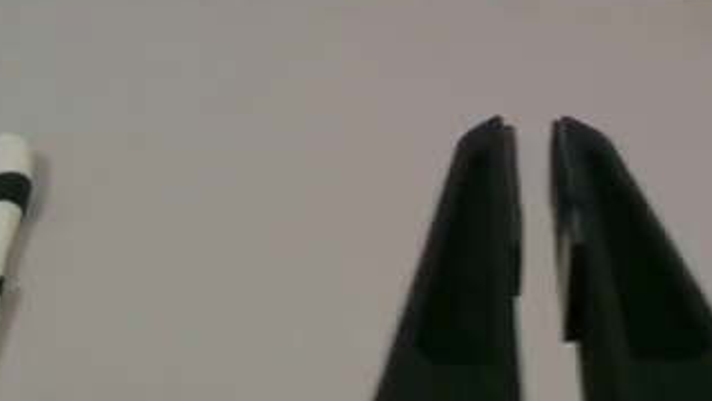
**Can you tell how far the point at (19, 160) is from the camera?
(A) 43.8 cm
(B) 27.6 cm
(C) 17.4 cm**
(A) 43.8 cm

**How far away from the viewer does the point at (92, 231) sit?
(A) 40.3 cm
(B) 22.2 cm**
(A) 40.3 cm

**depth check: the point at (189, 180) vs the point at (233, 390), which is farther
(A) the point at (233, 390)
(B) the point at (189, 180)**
(B) the point at (189, 180)

